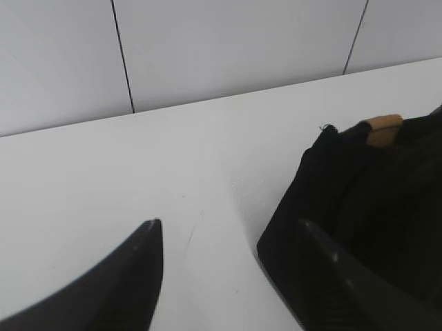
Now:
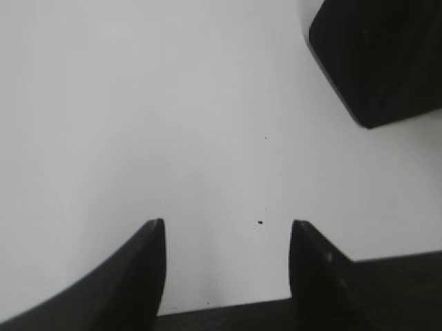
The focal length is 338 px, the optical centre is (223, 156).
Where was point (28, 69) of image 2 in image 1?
out of view
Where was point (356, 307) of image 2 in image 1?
on the gripper
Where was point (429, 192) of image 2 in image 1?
out of view
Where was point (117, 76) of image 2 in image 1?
out of view
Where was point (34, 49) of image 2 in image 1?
out of view
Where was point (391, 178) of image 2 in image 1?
out of view
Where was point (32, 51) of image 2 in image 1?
out of view
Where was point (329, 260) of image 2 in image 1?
on the gripper
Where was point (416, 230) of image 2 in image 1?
out of view
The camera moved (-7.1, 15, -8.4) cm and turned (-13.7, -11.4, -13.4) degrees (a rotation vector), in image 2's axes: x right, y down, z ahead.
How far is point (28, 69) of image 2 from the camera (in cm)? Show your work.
Match in image 1: out of view, so can't triangulate
Estimated depth ≈ 36.0 cm
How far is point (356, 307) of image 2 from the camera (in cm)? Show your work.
Match in image 1: it moves with the camera, so can't triangulate
Estimated depth ≈ 6.8 cm
